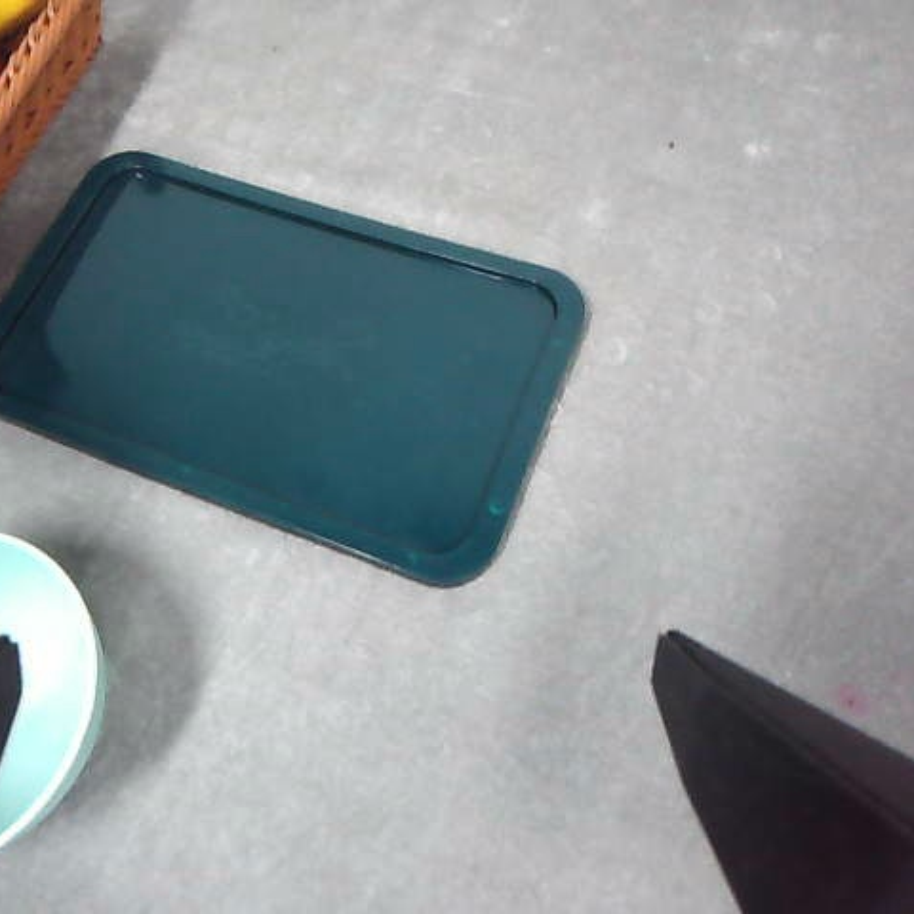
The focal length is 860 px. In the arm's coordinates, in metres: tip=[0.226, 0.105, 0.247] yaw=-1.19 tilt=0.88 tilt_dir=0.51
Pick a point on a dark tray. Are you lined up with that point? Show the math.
Dark tray: at (282, 362)
Going straight down, the gripper lands at: (426, 827)
Offset right in the picture ≈ -0.058 m
Offset up in the picture ≈ 0.202 m
Picture right, in the arm's axes = (cos(yaw), sin(yaw)) = (cos(-1.19), sin(-1.19)) = (0.372, -0.928)
Picture up, in the arm's axes = (-sin(yaw), cos(yaw)) = (0.928, 0.372)
Move = offset right × picture right + offset up × picture up = -0.058 × (0.372, -0.928) + 0.202 × (0.928, 0.372) = (0.166, 0.129) m
New position = tip + move = (0.226, 0.105) + (0.166, 0.129) = (0.392, 0.234) m
Distance to move = √(0.166² + 0.129²) = 0.210 m
Lined up (within 0.02 m)? 0.210 ≥ 0.02, so no
